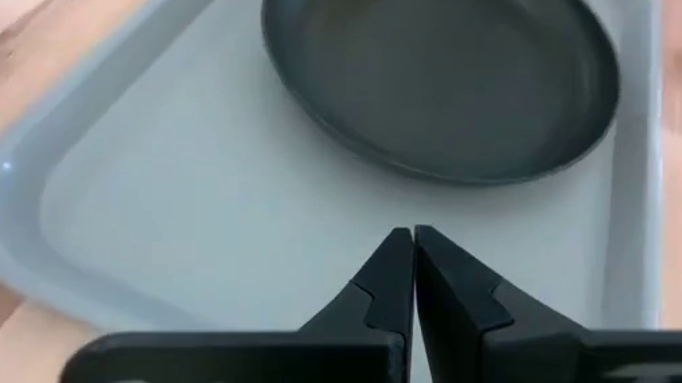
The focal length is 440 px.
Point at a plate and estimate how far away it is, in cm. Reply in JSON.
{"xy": [441, 45], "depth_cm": 33.4}
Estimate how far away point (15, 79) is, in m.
0.273
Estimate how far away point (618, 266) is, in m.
0.262
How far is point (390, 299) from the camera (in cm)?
6.8
